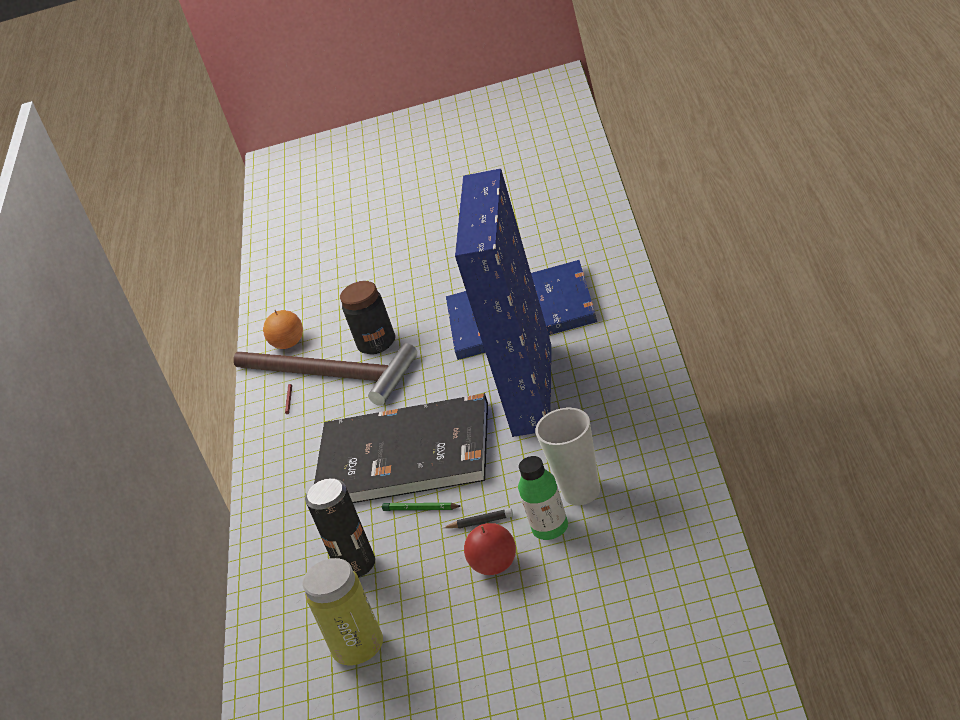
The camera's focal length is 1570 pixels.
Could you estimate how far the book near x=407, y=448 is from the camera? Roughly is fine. 2.1 meters
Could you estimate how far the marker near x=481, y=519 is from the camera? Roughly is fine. 2.0 meters
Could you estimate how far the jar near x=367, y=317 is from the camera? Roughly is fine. 2.3 meters
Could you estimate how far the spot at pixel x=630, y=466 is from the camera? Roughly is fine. 2.0 meters
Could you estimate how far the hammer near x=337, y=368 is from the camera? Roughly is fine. 2.3 meters
